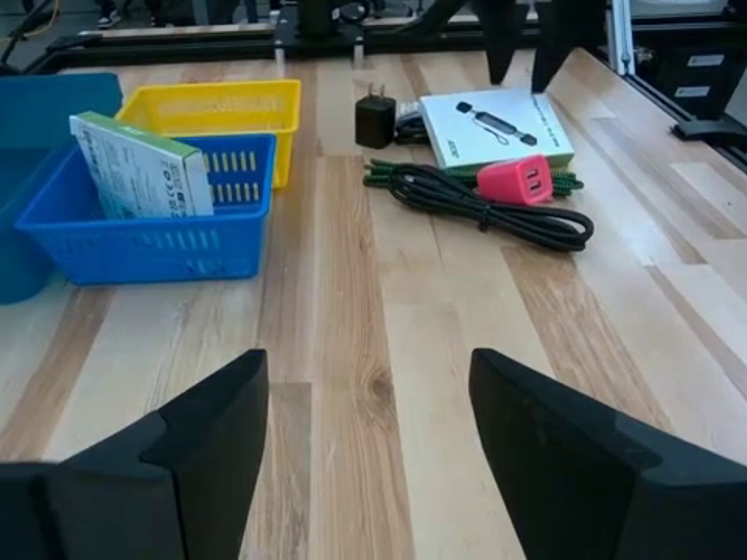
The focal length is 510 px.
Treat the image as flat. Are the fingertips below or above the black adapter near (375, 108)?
below
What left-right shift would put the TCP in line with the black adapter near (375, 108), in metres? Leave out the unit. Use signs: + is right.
0.031
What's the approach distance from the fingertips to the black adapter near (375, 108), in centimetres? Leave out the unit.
39.2
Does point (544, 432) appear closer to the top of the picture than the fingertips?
no
